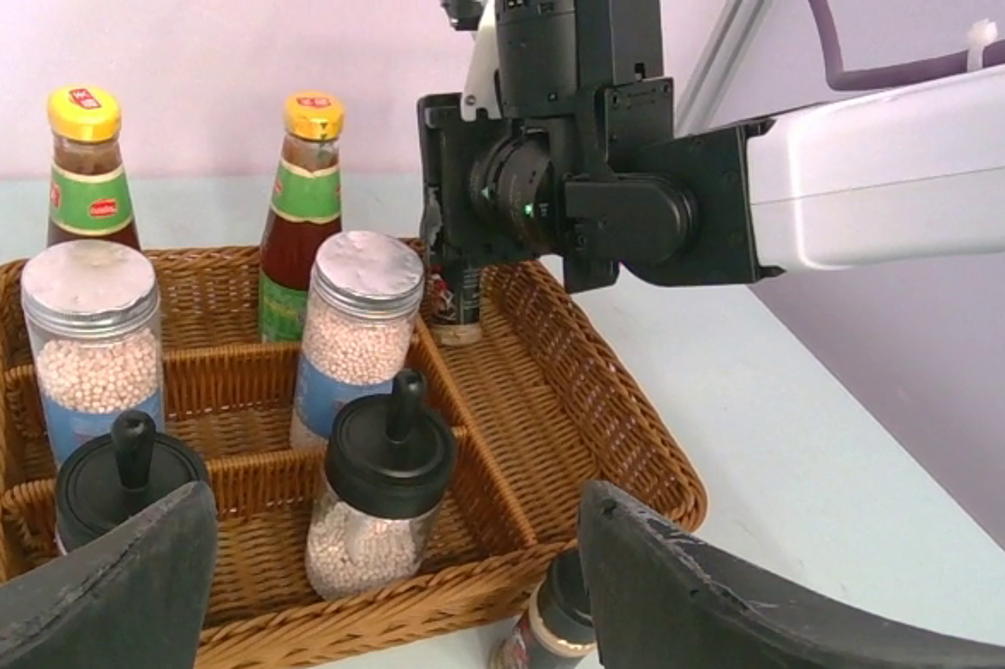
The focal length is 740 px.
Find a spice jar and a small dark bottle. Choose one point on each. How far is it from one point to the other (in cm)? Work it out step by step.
Spice jar: pixel (89, 286), depth: about 32.5 cm
Small dark bottle: pixel (548, 642), depth: about 34.8 cm
Offset in the image plane: about 26.5 cm
Depth offset = 34.8 - 32.5 = 2.3 cm
Straight-line distance = sqrt(offset in the image plane^2 + depth offset^2) = sqrt(26.5^2 + 2.3^2) = 26.6 cm
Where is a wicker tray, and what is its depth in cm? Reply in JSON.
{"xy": [538, 401], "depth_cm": 55.0}
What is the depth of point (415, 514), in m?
0.348
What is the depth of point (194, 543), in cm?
13.2
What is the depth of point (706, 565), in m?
0.097
